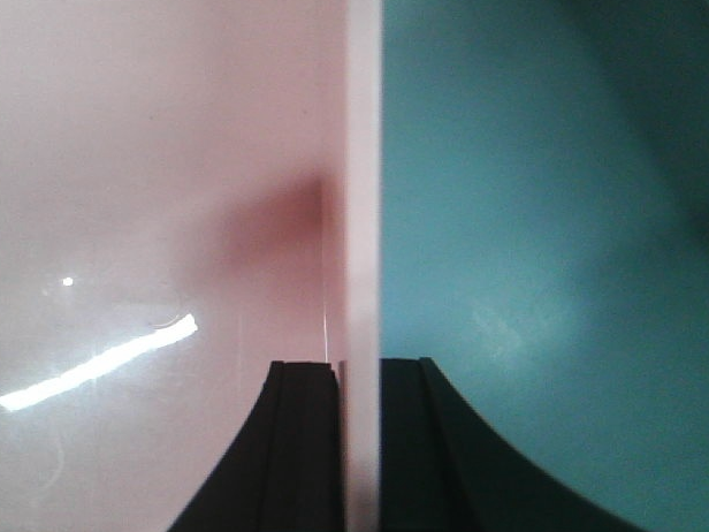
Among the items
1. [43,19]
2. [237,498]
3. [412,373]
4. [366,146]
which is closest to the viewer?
[237,498]

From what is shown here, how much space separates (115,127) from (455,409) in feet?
0.474

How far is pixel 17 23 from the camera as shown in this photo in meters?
0.176

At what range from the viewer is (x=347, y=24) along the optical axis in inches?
6.48

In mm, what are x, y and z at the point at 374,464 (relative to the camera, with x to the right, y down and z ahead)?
(3, 28, 82)

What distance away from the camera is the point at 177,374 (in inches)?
7.29

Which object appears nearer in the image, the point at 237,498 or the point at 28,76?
the point at 237,498

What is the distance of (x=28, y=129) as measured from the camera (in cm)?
17.9

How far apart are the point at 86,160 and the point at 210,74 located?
4.8 centimetres

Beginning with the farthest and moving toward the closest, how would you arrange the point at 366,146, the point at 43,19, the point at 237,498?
the point at 43,19 → the point at 366,146 → the point at 237,498

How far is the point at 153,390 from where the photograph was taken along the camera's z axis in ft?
0.605

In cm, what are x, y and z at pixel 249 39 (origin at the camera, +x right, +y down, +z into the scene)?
(-3.4, -7.2, 18.0)

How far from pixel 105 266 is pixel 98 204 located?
2.0 centimetres

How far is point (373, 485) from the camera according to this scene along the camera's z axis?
79 millimetres

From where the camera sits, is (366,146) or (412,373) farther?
(366,146)

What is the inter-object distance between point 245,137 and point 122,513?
0.128m

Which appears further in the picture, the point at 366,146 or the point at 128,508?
the point at 128,508

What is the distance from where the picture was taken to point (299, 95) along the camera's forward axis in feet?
0.603

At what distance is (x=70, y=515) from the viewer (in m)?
0.186

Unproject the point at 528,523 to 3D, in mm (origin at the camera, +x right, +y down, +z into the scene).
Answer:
(20, 29, 66)

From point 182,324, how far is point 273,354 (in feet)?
0.102

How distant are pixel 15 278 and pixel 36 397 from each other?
0.039 metres

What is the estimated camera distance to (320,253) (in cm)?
19.6
